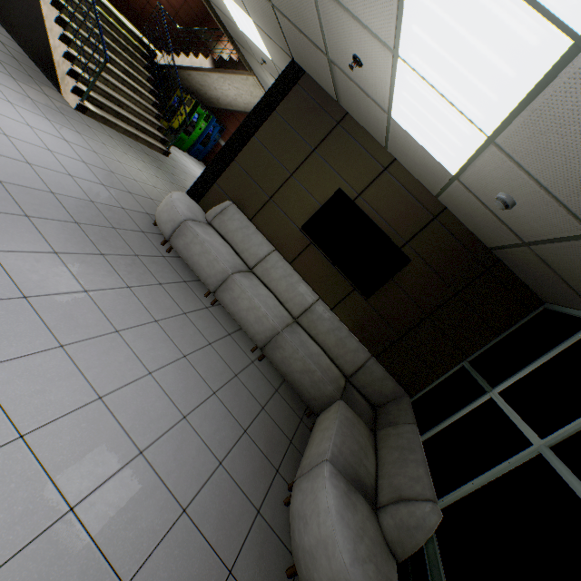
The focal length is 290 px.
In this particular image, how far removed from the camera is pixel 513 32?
141 centimetres

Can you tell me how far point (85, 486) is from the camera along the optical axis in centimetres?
172

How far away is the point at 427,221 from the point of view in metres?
4.15

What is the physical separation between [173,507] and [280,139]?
4743 mm

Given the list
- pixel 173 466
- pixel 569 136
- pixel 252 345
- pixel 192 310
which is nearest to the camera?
pixel 569 136

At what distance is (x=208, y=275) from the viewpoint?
4.18 m

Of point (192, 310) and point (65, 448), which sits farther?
point (192, 310)

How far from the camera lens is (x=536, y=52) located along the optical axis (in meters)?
1.40

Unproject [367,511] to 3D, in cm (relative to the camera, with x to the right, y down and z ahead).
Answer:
(65, 186, 244)

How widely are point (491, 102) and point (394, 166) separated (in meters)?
2.41

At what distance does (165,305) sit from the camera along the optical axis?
3.47m

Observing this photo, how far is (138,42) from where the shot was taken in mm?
7938

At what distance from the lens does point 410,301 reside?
430 cm

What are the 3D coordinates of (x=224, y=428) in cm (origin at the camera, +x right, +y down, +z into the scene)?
(-64, 133, 281)

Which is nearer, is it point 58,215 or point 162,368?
point 162,368

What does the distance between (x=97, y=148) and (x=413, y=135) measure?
528 cm

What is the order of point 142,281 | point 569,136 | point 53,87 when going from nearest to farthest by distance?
point 569,136 < point 142,281 < point 53,87

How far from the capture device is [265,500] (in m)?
2.57

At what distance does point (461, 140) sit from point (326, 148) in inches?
92.2

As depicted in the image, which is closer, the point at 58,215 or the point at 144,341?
the point at 144,341

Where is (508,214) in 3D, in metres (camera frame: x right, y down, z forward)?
(2.11, -0.73, 2.81)

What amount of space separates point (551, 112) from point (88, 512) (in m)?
3.40

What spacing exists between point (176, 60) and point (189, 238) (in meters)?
7.69
